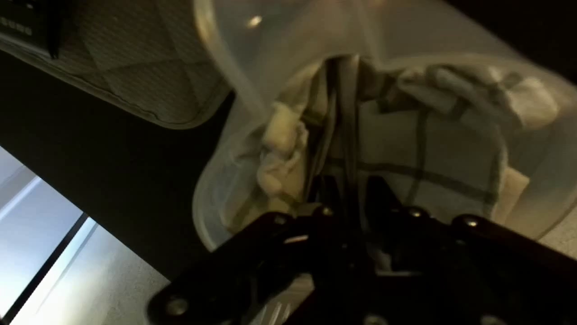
Depth to the point at <187, 80>, please. I need it in inches. Answer in a sentence. Answer: Along the camera's viewing axis, the point at <187, 80> is 8.2 in out.
Depth to the black desk at <135, 181>, please. I need it in inches. Answer in a sentence. Answer: Along the camera's viewing axis, the black desk at <135, 181> is 10.9 in out.
Depth to the long shiny metal utensil at <349, 104>, please. I need it in inches. Answer in a sentence. Answer: Along the camera's viewing axis, the long shiny metal utensil at <349, 104> is 6.1 in out.
Depth to the point at <194, 259>, please. I need it in inches. Answer in a sentence. Answer: Along the camera's viewing axis, the point at <194, 259> is 13.6 in out.
Depth to the point at <124, 66>, please. I need it in inches. Answer in a sentence. Answer: Along the camera's viewing axis, the point at <124, 66> is 8.0 in out.
